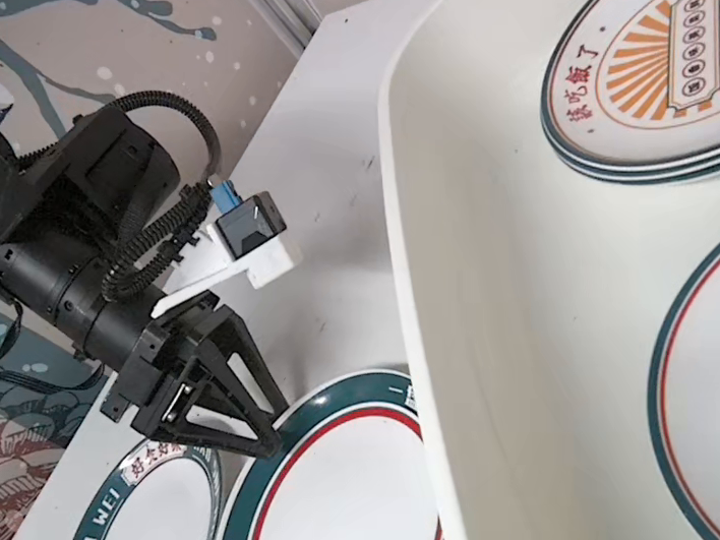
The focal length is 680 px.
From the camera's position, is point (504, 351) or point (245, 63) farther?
point (245, 63)

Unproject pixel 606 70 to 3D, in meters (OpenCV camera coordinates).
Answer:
(0.146, -0.108, 0.428)

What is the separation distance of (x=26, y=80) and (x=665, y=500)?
673 mm

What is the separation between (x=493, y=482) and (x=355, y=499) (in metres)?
0.141

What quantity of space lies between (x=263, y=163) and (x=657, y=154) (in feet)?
1.455

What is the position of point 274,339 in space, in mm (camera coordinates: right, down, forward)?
(-68, 53, 536)

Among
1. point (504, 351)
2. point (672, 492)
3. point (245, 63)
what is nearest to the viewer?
point (672, 492)

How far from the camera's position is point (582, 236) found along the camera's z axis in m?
0.390

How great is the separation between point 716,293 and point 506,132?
0.211 m

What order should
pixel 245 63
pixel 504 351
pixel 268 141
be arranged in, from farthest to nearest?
pixel 245 63 > pixel 268 141 > pixel 504 351

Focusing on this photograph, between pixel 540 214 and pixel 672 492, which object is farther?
pixel 540 214

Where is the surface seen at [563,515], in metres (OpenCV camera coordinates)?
(0.087, 0.100, 0.289)

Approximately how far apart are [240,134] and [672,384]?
2.161 feet

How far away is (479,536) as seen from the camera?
0.232m

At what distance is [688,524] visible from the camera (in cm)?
26.9

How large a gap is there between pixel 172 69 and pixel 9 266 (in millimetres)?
440

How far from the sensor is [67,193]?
1.390 feet

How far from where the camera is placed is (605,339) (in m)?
0.342

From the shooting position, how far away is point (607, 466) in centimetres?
30.3

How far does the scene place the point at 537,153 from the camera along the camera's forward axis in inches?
17.84

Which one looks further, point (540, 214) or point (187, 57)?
point (187, 57)

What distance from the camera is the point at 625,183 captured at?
365 mm

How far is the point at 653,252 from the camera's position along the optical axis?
353 mm
